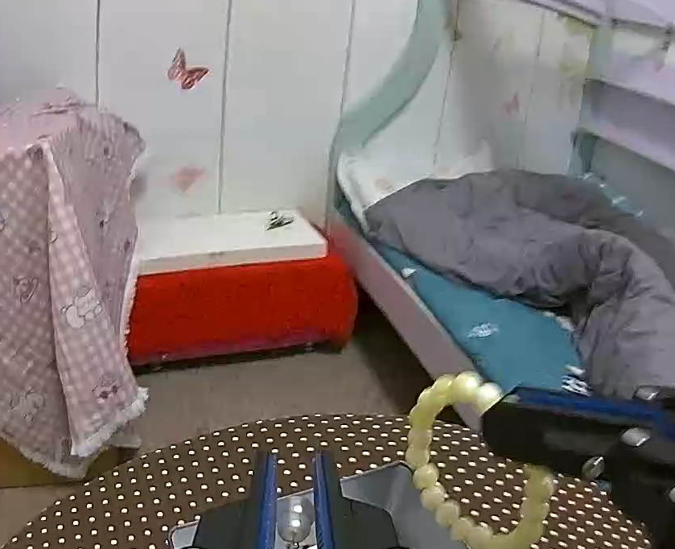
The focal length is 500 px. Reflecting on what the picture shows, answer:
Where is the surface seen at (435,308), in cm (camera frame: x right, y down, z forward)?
(23.1, 7.7, 115.4)

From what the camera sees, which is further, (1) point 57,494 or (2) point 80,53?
(2) point 80,53

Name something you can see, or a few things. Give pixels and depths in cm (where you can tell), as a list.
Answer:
- dotted brown table (131, 513): 28.0 cm
- bunk bed (487, 324): 108.6 cm
- pink checked cloth (2, 264): 73.2 cm
- red stool (244, 304): 140.6 cm
- bracelet (453, 481)
- pearl earring (296, 519)

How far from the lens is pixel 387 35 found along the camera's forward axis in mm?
1534

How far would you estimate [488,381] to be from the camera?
93.7cm

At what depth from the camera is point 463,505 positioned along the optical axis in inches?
12.55

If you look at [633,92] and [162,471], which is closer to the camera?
[162,471]

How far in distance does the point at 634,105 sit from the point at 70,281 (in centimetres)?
200.0

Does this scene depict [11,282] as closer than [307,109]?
Yes

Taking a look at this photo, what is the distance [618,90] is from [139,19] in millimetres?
1782

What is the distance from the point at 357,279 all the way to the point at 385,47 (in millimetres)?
793

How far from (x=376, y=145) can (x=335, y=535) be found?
167.6cm

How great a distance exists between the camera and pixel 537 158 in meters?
1.95

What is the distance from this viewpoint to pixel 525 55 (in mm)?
1716

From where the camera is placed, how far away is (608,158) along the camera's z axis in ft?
6.17

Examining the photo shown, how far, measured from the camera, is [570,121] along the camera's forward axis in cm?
192.2

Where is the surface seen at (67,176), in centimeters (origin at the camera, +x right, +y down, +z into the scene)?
(-47.9, -19.2, 79.5)

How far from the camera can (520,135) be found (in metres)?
1.87
